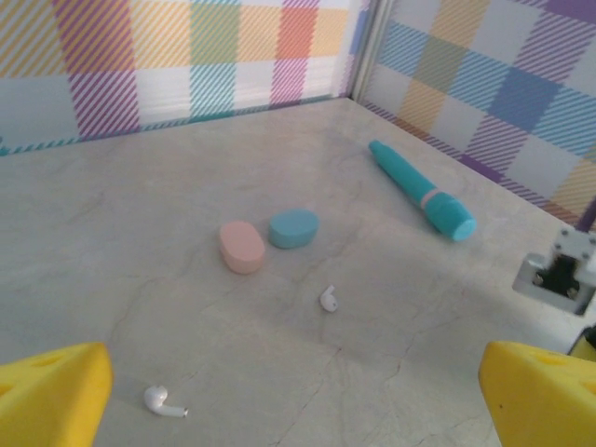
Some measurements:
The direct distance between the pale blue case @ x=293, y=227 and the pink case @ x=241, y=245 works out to 6.6 centimeters.
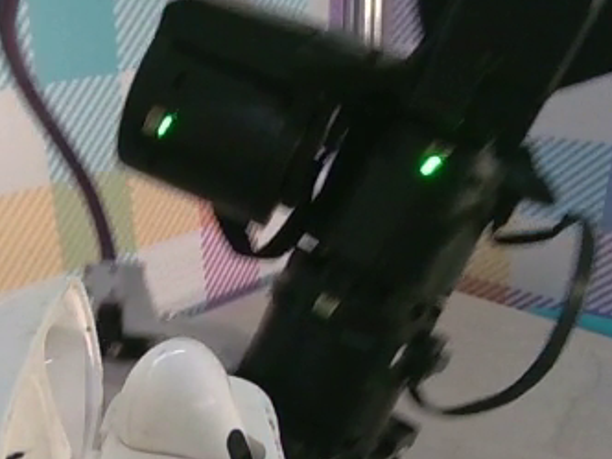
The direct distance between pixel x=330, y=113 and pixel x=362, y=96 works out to 1.1 centimeters.
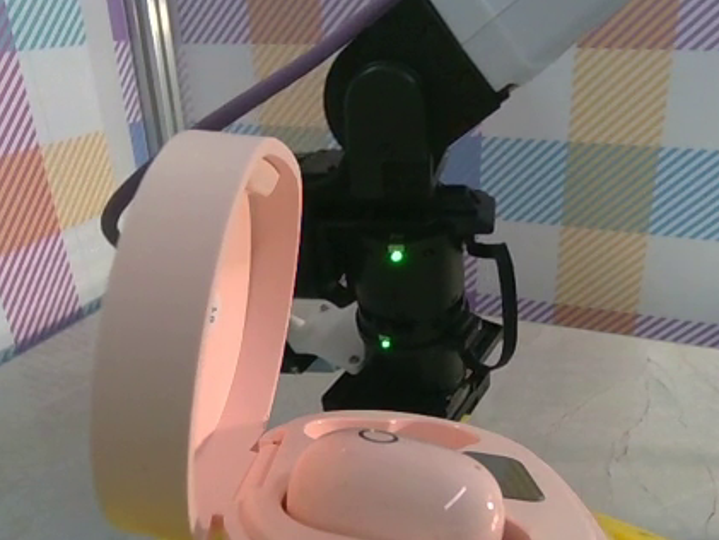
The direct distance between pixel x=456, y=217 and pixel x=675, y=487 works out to 25.9 centimeters.
